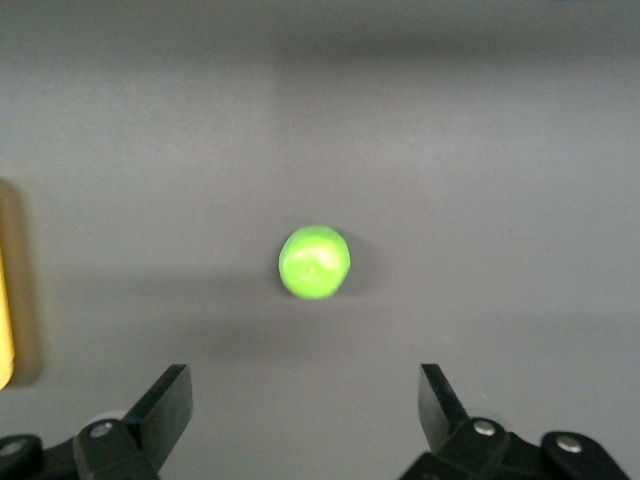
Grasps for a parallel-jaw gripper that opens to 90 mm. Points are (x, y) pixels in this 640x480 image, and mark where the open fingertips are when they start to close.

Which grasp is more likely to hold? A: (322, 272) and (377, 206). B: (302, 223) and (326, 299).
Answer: B

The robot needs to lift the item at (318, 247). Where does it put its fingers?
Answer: [[272, 249], [355, 274]]

